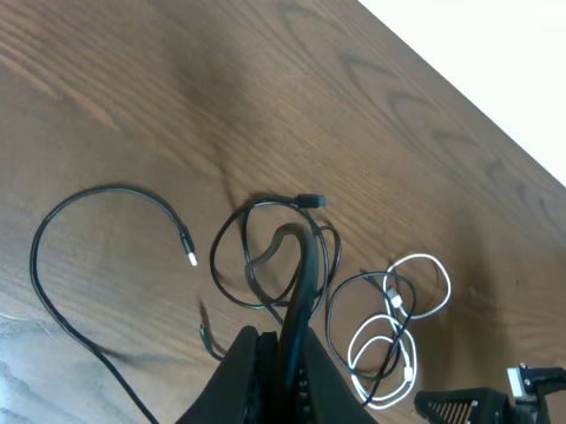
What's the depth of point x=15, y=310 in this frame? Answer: approximately 12.6 inches
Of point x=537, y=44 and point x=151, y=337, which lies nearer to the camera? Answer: point x=151, y=337
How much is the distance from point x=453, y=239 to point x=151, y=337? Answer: approximately 18.3 inches
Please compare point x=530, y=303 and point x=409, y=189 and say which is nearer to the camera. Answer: point x=409, y=189
